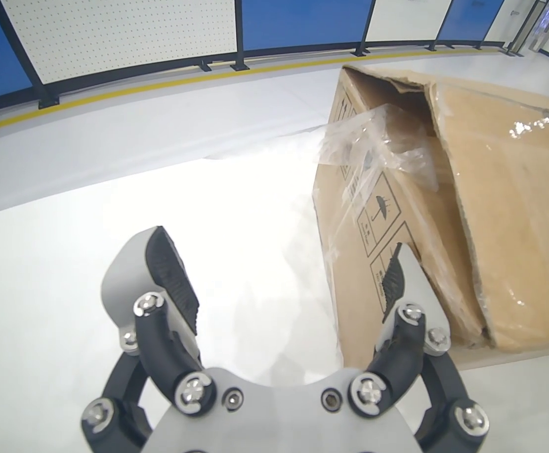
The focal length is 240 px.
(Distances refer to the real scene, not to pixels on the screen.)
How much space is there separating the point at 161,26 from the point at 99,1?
387 millimetres

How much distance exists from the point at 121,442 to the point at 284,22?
8.772 ft

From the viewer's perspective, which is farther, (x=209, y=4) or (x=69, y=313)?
(x=209, y=4)

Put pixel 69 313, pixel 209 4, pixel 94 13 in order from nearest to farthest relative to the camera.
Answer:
1. pixel 69 313
2. pixel 94 13
3. pixel 209 4

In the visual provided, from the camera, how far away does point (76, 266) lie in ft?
0.827

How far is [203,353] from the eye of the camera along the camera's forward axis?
21.0cm

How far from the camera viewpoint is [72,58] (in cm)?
151.1

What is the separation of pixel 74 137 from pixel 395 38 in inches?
129.96

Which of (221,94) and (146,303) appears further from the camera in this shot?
(221,94)

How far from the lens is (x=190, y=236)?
0.283m

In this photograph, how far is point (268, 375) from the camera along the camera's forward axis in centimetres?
20.2

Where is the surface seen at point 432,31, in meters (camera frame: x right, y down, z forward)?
(1.974, -2.460, 2.768)

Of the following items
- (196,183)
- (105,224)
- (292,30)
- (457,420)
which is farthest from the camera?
(292,30)

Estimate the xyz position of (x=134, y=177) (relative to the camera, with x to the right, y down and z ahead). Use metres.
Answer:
(-0.199, -0.069, 0.337)

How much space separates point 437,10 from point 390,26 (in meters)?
0.770

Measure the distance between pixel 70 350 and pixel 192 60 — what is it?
7.393 ft

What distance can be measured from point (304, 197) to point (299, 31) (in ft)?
8.196

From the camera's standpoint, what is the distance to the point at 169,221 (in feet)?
0.968

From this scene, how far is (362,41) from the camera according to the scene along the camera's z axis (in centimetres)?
247.3

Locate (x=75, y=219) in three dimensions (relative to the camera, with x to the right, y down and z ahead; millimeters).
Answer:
(-246, -9, 289)

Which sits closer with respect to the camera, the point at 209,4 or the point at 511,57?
the point at 209,4

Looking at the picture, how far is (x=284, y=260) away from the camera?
271 mm

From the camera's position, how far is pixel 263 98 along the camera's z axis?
5.834ft
